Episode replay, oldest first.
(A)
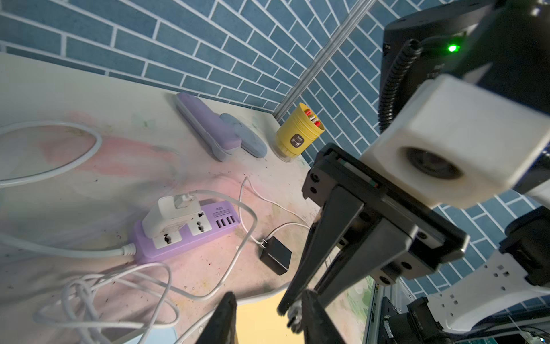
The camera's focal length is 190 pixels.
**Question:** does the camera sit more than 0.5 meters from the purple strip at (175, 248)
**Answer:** Nope

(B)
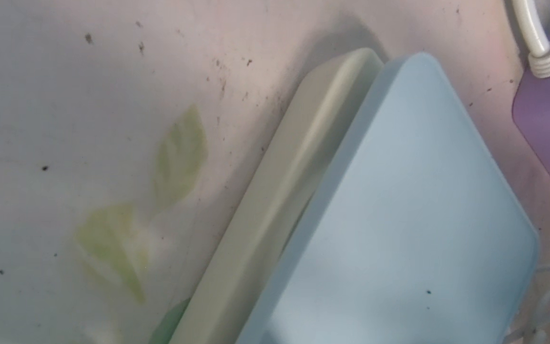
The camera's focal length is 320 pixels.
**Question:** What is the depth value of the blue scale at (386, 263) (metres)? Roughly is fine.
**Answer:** Around 0.11 meters

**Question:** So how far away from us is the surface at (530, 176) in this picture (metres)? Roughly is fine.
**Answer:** Around 0.24 meters

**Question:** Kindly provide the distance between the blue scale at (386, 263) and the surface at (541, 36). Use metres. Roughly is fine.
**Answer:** Around 0.16 meters

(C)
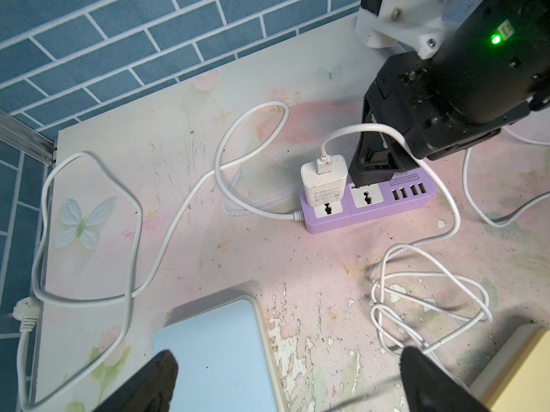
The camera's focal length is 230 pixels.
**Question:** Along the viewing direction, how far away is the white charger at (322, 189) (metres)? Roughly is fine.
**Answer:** Around 0.23 meters

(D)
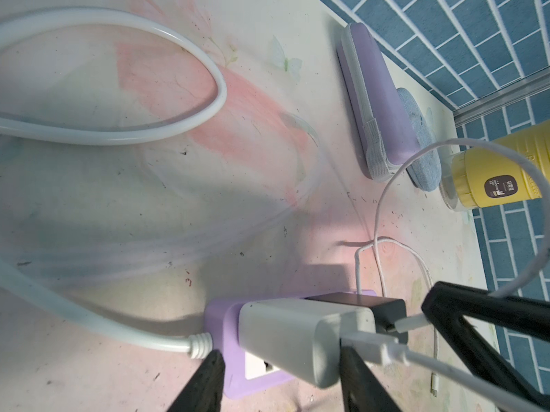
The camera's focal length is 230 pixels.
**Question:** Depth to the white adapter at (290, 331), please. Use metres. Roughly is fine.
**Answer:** Around 0.10 meters

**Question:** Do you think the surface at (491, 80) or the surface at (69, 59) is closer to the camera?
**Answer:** The surface at (69, 59)

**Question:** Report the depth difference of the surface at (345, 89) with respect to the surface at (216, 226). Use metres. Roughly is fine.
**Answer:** Around 0.14 meters

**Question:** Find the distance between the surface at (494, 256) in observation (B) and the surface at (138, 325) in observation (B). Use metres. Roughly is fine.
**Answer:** Around 0.15 meters

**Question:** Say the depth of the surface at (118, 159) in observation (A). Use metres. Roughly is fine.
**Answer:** Around 0.29 meters

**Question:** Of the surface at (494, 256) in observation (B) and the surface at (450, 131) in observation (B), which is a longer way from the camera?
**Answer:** The surface at (494, 256) in observation (B)

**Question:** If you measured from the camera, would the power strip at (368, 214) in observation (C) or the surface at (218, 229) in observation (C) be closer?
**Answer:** The power strip at (368, 214) in observation (C)

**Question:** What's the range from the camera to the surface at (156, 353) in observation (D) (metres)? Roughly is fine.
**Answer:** Around 0.13 meters

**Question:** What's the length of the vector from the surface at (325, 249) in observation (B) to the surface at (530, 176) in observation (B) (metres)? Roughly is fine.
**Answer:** Around 0.21 meters

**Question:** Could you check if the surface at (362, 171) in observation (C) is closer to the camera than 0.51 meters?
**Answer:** Yep

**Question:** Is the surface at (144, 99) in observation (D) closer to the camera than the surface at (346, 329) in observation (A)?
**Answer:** Yep

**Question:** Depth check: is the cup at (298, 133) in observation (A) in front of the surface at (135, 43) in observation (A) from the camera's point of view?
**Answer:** Nope

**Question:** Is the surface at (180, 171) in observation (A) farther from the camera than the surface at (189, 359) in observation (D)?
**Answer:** Yep

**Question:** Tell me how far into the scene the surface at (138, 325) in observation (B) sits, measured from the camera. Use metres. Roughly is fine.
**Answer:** Around 0.09 meters

